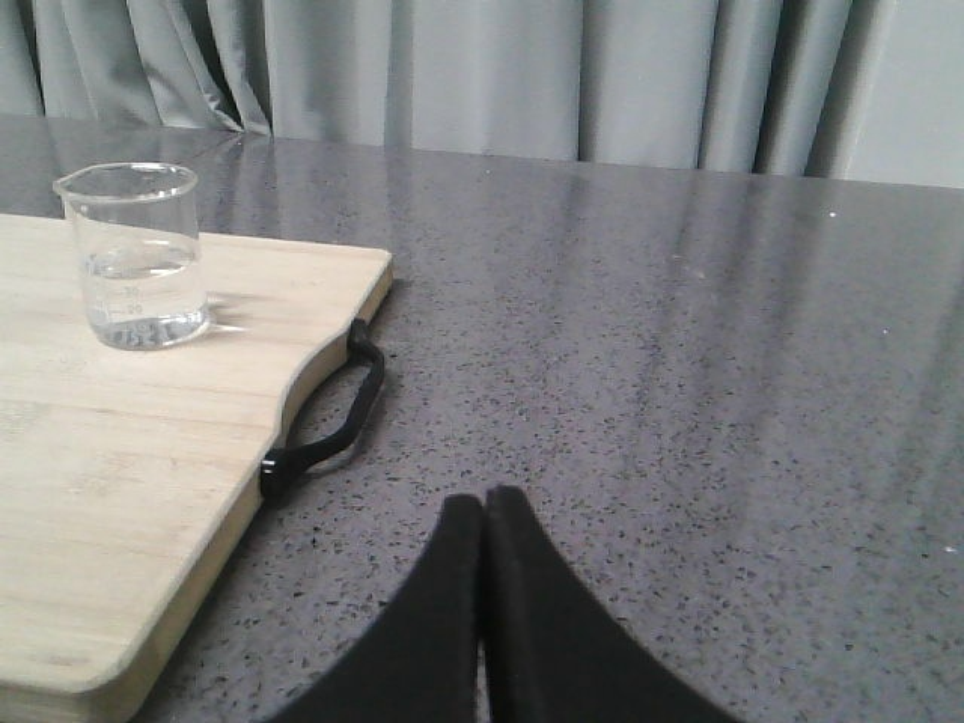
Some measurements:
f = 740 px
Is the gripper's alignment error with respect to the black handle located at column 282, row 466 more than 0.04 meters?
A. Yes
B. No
A
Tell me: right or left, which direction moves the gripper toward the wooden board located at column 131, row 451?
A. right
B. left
B
